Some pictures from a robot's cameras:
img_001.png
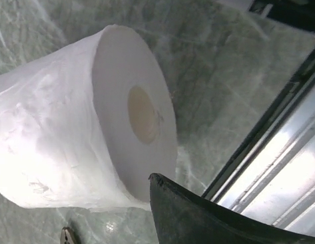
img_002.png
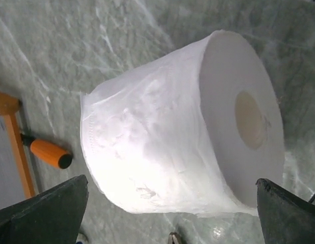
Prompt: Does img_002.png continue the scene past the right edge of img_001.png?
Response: no

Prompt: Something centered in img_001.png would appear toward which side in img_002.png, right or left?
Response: right

